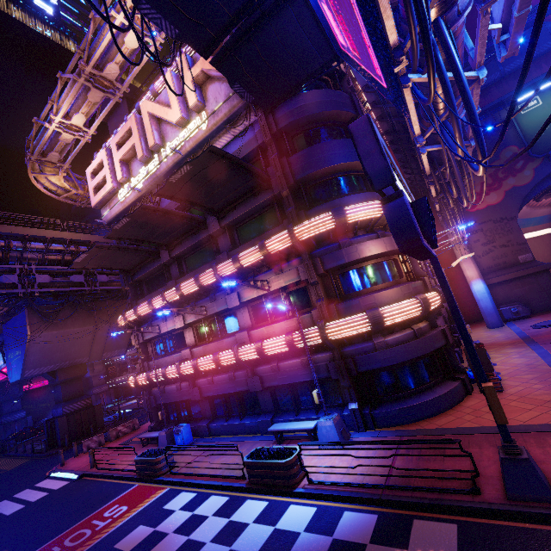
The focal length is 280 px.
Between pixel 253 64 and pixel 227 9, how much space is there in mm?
2248

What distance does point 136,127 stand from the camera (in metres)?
18.2

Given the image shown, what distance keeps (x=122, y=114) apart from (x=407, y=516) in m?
33.2

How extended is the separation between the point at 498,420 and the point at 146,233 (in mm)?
17495

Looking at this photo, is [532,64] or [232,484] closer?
[232,484]

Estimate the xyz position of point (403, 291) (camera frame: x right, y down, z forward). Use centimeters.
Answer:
(567, 71, 1223)

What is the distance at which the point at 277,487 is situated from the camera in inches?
369

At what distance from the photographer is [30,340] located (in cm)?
2341

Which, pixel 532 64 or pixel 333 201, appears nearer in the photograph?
pixel 333 201

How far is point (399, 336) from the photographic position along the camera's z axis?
12008 millimetres

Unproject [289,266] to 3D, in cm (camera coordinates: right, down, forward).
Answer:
(71, -45, 1380)

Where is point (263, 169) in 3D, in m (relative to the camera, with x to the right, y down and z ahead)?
(-0.65, -5.92, 15.35)

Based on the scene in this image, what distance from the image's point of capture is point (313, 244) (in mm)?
13375

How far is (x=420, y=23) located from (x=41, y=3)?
356ft

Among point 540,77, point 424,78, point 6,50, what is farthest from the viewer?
point 6,50

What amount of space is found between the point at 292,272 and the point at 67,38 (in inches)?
3643

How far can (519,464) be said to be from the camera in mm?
6230

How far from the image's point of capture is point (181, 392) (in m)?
18.4

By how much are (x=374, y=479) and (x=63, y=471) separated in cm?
2130

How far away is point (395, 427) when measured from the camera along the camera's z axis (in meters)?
11.2

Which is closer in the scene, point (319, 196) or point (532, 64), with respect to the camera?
point (319, 196)

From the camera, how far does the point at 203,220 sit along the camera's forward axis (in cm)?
1673

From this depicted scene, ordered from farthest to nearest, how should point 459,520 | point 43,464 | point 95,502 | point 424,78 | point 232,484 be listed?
point 43,464 > point 95,502 > point 232,484 > point 424,78 > point 459,520
